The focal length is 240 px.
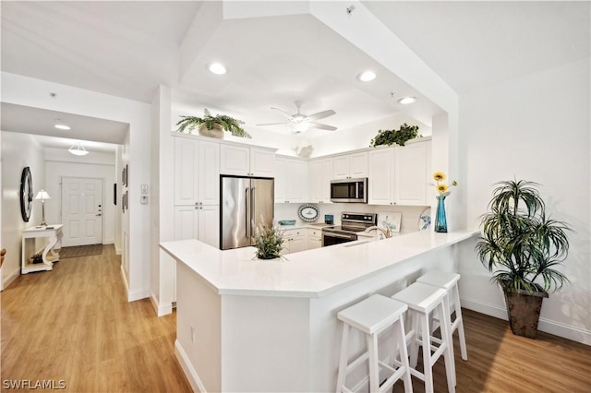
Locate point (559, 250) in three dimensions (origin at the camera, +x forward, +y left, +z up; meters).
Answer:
(2.53, -2.73, -0.56)

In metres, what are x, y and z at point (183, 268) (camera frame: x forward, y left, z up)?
(1.92, 0.88, -0.57)

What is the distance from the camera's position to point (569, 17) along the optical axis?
6.15ft

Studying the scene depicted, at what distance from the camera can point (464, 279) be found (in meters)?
3.14

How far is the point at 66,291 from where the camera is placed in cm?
362

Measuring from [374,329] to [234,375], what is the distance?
81 centimetres

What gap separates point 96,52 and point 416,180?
3.87 metres

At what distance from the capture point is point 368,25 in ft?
5.82

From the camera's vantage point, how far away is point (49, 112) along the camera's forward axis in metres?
2.79

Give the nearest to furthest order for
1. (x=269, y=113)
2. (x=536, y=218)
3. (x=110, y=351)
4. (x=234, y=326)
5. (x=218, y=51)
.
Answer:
(x=234, y=326)
(x=218, y=51)
(x=110, y=351)
(x=536, y=218)
(x=269, y=113)

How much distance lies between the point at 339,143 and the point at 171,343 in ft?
13.7

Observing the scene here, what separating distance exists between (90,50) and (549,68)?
14.8 ft

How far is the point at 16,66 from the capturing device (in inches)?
95.4

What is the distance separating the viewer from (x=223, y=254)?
6.05 ft

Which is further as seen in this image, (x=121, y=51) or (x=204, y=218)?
(x=204, y=218)

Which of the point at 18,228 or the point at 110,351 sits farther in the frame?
the point at 18,228

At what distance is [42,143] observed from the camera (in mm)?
5789

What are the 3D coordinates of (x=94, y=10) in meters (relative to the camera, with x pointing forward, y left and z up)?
(1.75, 1.44, 1.33)

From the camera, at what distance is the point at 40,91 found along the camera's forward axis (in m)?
2.68

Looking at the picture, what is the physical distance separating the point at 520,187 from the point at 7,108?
5.68m

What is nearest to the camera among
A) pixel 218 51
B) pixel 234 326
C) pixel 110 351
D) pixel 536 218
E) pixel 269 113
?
pixel 234 326

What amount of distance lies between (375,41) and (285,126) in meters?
3.03

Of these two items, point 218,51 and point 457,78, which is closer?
point 218,51
